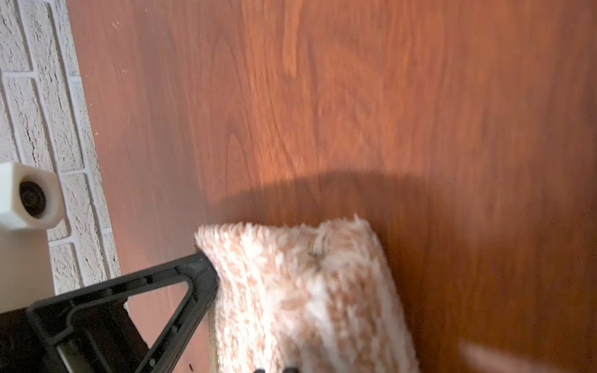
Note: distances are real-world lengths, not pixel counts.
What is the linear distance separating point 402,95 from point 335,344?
5.6 centimetres

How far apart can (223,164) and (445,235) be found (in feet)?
0.357

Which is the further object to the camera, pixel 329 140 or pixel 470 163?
pixel 329 140

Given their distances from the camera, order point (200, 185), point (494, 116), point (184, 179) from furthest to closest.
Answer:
point (184, 179) > point (200, 185) > point (494, 116)

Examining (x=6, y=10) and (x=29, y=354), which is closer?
(x=29, y=354)

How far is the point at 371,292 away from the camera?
7.5cm

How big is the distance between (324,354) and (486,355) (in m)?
0.035

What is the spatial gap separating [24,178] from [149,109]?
96 millimetres

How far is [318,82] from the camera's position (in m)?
0.095

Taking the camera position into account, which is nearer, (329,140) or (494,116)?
(494,116)

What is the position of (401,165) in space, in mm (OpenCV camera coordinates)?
(24, -4, 77)

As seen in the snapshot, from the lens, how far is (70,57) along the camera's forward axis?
1.833 feet

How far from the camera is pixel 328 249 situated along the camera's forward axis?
0.085 metres

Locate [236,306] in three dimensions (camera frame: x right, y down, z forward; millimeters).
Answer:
(-27, 49, 131)

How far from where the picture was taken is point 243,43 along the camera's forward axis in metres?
0.123

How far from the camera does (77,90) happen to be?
22.27 inches

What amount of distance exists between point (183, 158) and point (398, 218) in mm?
155

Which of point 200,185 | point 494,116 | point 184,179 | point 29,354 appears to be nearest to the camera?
point 494,116

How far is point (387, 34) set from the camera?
76mm

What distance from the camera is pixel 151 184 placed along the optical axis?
268 millimetres

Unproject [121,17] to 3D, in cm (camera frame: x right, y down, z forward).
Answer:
(-14.4, -12.6, 25.8)

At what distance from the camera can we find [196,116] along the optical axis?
171mm

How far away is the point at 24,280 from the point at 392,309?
0.601ft
